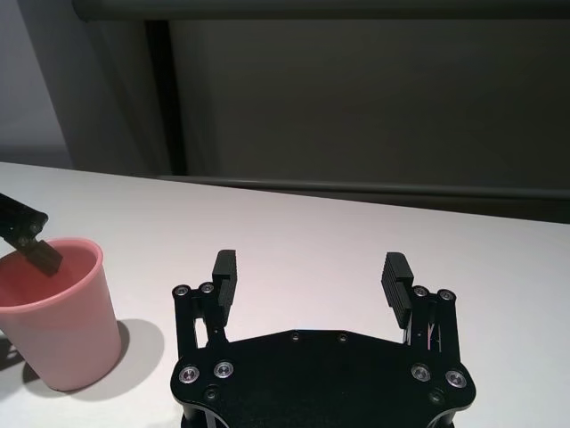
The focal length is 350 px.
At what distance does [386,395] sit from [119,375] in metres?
0.214

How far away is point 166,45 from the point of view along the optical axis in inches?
34.53

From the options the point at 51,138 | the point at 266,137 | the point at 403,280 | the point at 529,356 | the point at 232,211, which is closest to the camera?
the point at 403,280

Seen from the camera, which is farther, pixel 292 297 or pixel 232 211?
pixel 232 211

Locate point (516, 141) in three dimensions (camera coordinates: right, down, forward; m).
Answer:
(0.575, -0.192, 0.873)

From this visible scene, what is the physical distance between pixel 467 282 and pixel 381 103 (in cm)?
63.8

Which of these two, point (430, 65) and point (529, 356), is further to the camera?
point (430, 65)

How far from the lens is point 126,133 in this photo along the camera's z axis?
790mm

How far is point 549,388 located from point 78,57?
0.785m

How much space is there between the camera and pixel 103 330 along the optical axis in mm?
230

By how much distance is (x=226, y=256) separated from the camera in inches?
6.42

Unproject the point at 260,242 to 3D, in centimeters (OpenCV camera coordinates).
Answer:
(-2.9, 2.6, 38.2)

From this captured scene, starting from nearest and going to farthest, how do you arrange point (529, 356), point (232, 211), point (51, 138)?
point (529, 356) < point (232, 211) < point (51, 138)

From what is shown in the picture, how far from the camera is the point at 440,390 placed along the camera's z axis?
100 mm

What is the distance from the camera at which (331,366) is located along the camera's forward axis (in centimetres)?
10.5

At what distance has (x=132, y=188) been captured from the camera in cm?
49.5

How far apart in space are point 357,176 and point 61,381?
2.781ft

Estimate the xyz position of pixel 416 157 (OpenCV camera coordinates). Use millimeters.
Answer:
(340, -159, 922)

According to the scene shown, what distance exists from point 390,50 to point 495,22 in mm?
222

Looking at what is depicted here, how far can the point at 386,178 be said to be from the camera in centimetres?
96.4

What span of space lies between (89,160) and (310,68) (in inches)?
20.70

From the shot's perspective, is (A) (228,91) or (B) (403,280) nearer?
(B) (403,280)

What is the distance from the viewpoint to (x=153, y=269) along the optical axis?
0.342 meters
